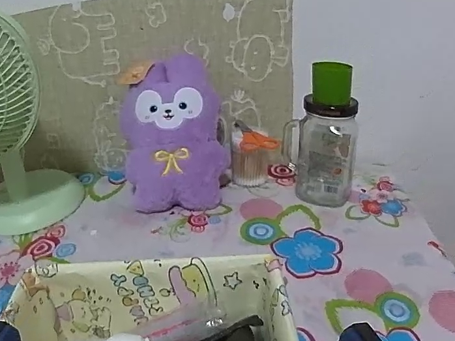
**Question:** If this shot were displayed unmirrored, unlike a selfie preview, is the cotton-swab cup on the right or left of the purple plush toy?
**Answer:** right

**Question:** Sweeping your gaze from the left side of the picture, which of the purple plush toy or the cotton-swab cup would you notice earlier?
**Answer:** the purple plush toy

